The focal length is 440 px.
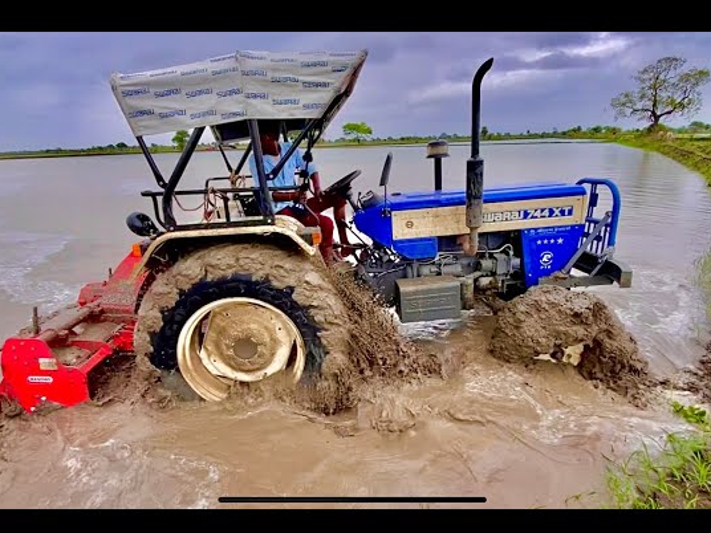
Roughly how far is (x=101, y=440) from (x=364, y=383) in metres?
1.59

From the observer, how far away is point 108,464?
2.33 meters

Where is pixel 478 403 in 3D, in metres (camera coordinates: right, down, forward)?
(0.77, 0.86, 2.73)

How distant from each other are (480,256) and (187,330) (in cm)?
242

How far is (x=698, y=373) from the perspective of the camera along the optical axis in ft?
10.6

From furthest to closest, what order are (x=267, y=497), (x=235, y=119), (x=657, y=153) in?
1. (x=657, y=153)
2. (x=235, y=119)
3. (x=267, y=497)

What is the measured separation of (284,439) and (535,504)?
131 cm

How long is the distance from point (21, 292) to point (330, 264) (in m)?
4.21

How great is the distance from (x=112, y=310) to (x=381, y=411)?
7.68 feet

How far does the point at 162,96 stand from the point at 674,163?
60.3 feet

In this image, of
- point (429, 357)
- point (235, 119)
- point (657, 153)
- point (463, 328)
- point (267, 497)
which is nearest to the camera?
point (267, 497)

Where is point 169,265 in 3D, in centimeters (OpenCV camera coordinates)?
(-122, 0, 286)

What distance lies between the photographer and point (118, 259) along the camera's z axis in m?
6.52

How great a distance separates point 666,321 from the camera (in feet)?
13.6

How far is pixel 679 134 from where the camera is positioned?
15613mm

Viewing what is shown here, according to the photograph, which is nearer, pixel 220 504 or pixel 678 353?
pixel 220 504

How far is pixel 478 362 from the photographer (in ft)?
10.6

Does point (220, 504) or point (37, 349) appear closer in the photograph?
point (220, 504)

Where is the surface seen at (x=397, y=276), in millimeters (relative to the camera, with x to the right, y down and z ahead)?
(352, 85, 3673)

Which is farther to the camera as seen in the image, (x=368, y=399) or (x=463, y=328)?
(x=463, y=328)

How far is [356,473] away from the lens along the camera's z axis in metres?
2.17

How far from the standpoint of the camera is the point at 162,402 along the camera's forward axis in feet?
8.95

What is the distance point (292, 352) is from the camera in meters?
2.90
